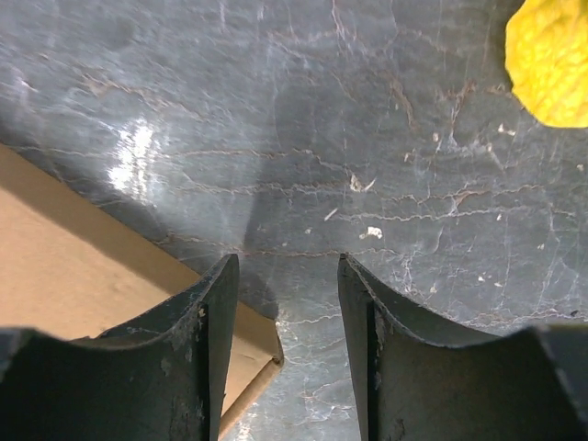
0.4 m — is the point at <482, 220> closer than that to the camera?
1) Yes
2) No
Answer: 1
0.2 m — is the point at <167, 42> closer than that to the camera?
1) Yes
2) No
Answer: 1
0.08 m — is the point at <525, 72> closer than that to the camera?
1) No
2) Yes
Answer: 1
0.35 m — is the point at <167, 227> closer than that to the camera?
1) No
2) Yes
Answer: 2
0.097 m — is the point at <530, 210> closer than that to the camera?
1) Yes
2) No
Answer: 2
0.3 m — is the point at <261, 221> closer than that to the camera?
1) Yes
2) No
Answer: 1
